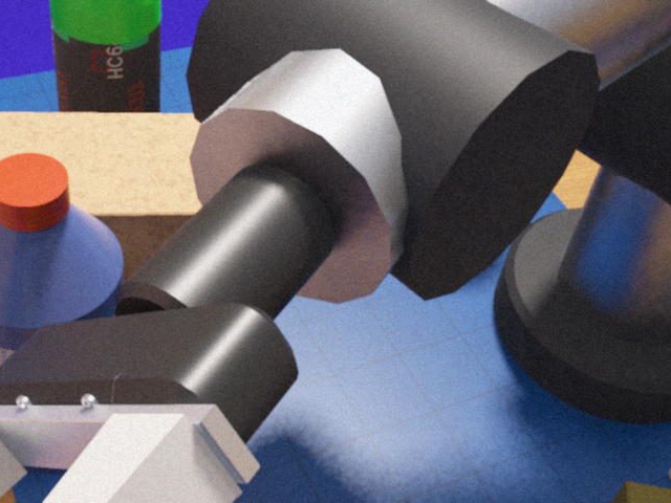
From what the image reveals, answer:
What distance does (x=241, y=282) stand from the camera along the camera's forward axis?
0.29 m

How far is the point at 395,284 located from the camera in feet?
1.89

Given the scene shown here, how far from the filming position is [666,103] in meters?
0.42

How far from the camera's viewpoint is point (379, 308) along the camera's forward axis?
56.1cm

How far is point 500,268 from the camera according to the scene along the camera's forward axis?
23.41 inches

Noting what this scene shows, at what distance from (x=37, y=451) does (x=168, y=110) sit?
405 millimetres

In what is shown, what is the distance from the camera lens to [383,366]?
0.53 meters

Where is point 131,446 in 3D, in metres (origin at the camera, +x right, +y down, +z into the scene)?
(-0.044, 0.042, 0.217)

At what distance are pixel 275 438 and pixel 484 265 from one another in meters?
0.16

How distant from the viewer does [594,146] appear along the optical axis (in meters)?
0.46

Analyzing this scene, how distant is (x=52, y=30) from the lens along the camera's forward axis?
53.2 cm

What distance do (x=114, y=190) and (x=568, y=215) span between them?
0.871 feet

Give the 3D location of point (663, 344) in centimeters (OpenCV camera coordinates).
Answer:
(16.9, 4.8, 52.3)

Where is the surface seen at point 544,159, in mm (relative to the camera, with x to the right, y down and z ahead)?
(75, -33, 365)

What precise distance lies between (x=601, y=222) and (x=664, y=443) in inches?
4.86

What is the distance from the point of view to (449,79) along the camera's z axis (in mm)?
312

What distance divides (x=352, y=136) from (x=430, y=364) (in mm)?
257
